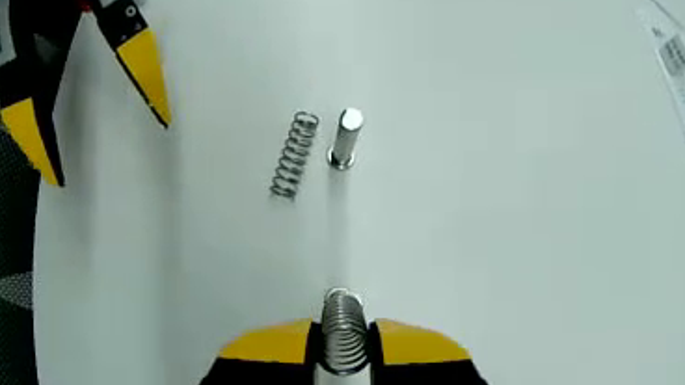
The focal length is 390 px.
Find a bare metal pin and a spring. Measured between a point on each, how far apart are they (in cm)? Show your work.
Bare metal pin: pixel (341, 153), depth ≈ 21.9 cm
Spring: pixel (304, 129), depth ≈ 24.1 cm
Gap across the image ≈ 2.7 cm
Depth gap = 24.1 - 21.9 = 2.2 cm
Straight-line distance = √(gap across the image² + depth gap²) = √(2.7² + 2.2²) = 3.5 cm
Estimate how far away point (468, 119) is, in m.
0.263
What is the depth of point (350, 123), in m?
0.188
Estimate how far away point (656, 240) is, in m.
0.242
